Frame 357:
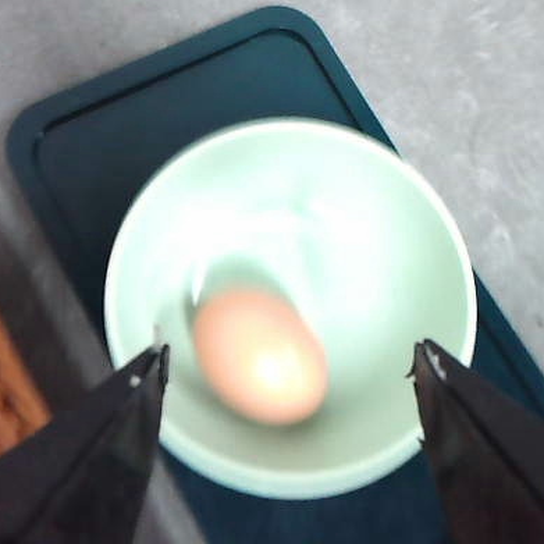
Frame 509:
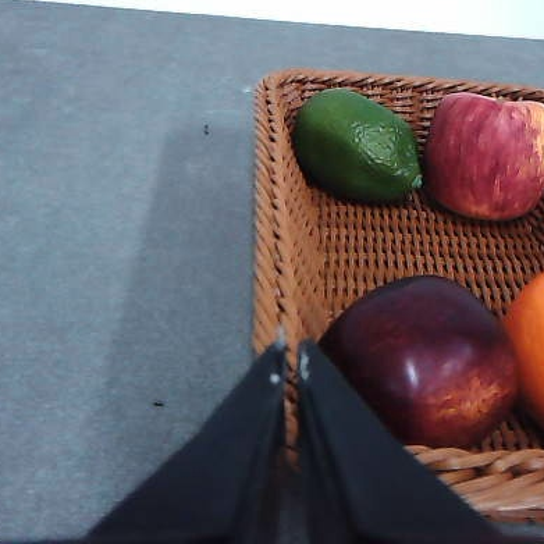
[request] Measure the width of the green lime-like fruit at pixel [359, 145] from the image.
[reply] About 2.3 inches.
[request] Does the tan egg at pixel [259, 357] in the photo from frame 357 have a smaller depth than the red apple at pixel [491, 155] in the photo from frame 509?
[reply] Yes.
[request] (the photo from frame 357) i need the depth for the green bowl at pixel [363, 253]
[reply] About 11.4 inches.
